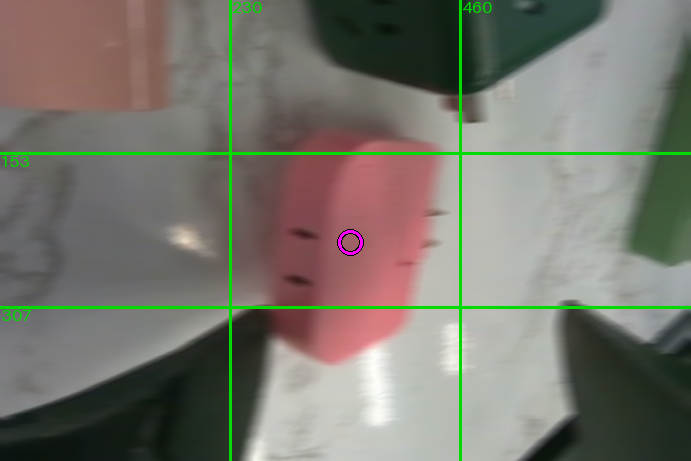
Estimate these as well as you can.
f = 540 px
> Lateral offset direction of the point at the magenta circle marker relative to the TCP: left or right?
Left
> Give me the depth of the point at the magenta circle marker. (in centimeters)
Approximately 14.1 cm
